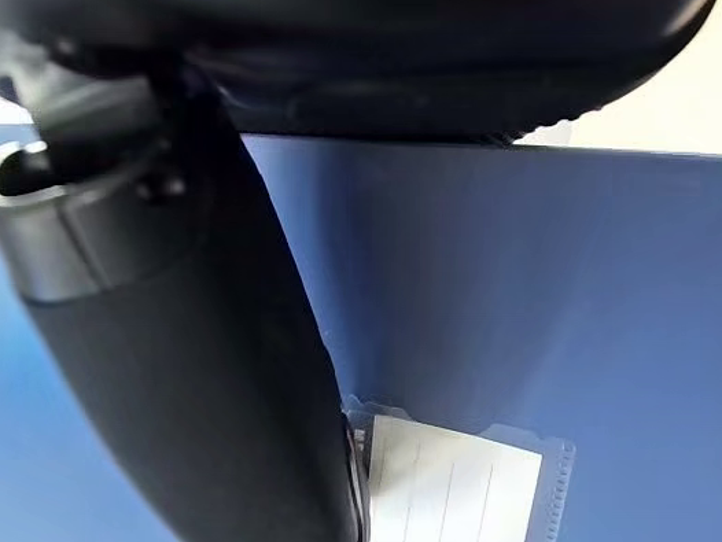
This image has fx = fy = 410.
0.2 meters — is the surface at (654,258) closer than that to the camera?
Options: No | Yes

Yes

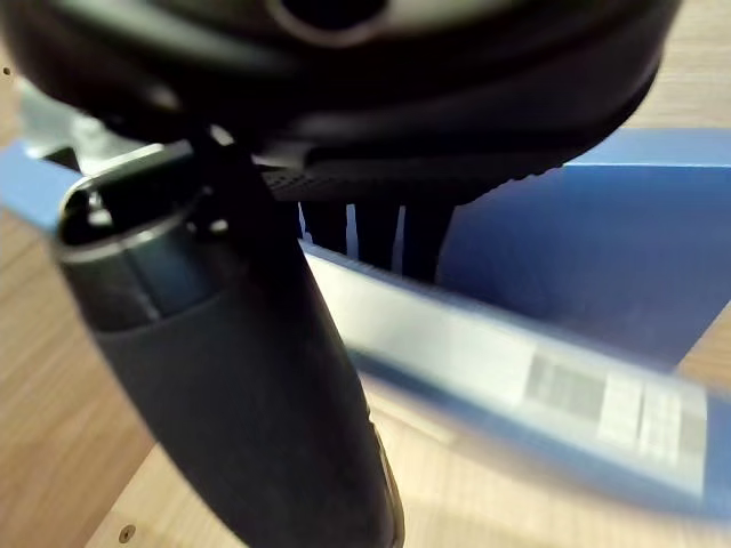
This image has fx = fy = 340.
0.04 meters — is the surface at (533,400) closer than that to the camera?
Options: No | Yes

No

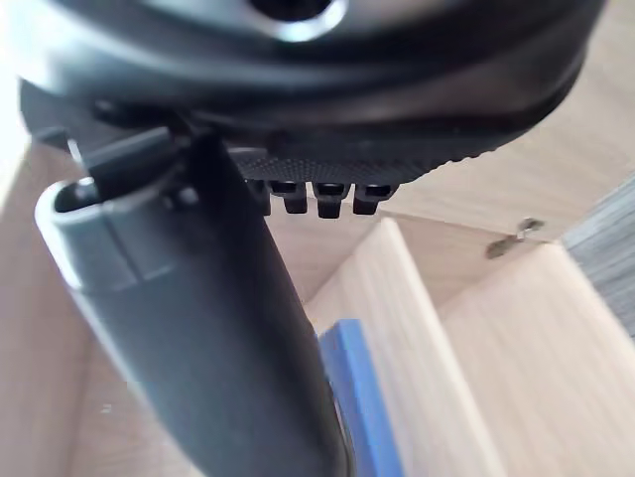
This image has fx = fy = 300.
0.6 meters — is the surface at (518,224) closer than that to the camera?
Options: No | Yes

Yes

